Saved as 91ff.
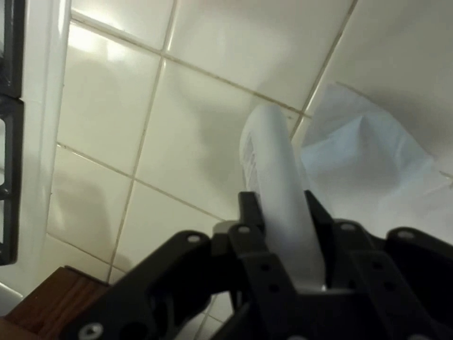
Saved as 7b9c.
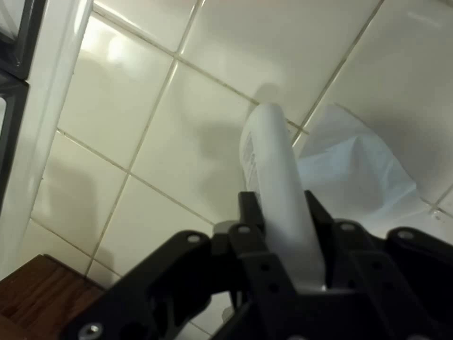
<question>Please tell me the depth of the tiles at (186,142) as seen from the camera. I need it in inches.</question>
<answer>11.5 in</answer>
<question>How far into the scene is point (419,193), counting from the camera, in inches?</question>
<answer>9.9 in</answer>
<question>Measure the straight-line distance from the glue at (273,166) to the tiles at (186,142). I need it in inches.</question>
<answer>5.7 in</answer>
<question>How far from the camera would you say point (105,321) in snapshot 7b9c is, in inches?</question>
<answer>3.3 in</answer>
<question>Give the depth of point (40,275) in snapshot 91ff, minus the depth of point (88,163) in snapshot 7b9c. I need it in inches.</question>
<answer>3.2 in</answer>
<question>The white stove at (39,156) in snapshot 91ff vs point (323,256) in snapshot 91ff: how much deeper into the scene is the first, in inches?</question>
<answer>8.3 in</answer>
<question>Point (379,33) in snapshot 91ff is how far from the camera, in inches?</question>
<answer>8.4 in</answer>
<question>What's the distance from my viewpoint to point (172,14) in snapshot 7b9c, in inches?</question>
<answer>10.3 in</answer>
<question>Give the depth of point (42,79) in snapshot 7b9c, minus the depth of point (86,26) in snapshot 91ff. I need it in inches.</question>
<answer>2.1 in</answer>
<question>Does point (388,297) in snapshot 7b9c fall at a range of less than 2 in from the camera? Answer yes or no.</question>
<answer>No</answer>
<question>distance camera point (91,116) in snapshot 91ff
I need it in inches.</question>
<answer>11.7 in</answer>
